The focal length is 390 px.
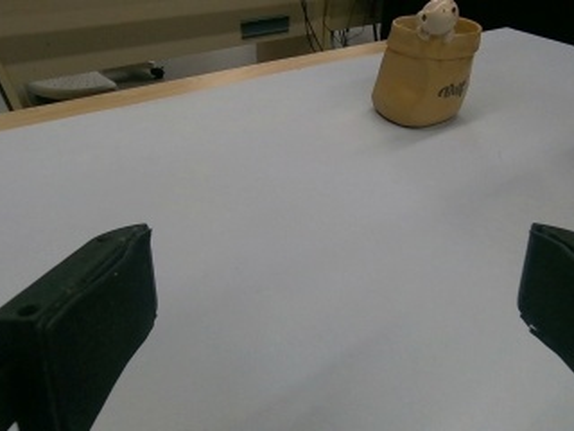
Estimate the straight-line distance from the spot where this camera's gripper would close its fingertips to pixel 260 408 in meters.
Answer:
0.084

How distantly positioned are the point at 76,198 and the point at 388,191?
21.1 cm

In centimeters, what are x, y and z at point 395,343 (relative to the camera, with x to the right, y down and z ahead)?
(5.0, 5.9, 17.7)

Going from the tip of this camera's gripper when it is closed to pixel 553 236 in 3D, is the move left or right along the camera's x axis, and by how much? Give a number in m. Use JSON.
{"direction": "right", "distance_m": 0.040}

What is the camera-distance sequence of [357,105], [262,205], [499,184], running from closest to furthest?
[262,205], [499,184], [357,105]

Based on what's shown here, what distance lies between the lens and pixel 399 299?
0.197 meters

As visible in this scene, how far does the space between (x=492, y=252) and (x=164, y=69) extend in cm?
213.7

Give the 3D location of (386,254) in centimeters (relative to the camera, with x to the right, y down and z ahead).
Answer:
(5.7, 2.2, 22.2)

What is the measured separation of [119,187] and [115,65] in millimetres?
1251

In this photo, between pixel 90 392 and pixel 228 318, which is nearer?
pixel 90 392

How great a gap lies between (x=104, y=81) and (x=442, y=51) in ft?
5.868

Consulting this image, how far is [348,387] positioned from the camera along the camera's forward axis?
161mm

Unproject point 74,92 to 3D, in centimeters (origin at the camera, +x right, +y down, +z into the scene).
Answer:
(-91.3, -52.8, 168.0)

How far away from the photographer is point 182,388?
0.160 metres

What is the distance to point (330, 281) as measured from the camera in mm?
206

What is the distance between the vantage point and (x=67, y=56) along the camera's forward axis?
1230 millimetres

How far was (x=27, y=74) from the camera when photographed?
119.4 centimetres

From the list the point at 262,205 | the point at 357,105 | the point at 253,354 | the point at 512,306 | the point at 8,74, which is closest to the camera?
the point at 253,354

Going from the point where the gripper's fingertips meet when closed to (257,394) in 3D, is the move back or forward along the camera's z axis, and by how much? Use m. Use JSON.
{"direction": "forward", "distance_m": 0.045}

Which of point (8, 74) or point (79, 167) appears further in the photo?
point (8, 74)

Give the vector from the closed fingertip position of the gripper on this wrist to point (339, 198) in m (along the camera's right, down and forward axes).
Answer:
(0.024, -0.019, 0.149)

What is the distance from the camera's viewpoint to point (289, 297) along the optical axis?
0.649ft

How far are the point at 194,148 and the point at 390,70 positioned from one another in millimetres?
178

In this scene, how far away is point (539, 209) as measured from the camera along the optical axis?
0.254 meters

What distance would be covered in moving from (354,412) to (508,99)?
14.65 inches

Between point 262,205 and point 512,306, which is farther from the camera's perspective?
point 262,205

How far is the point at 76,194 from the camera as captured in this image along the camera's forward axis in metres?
0.264
